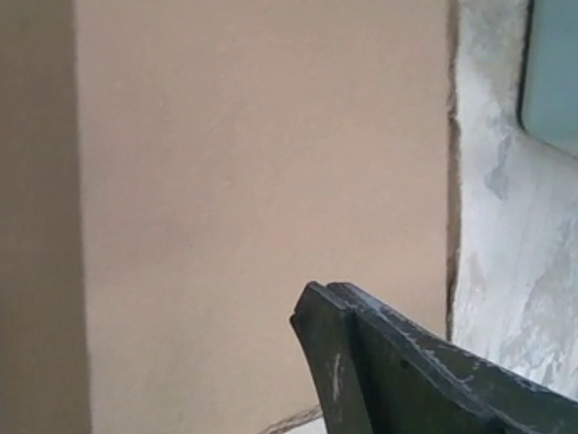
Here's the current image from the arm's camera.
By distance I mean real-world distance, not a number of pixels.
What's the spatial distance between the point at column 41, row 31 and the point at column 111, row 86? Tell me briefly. Looks like 27 mm.
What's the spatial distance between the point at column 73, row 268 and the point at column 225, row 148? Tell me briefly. Looks like 60 mm.
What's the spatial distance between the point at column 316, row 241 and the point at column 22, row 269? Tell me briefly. Looks like 101 mm.
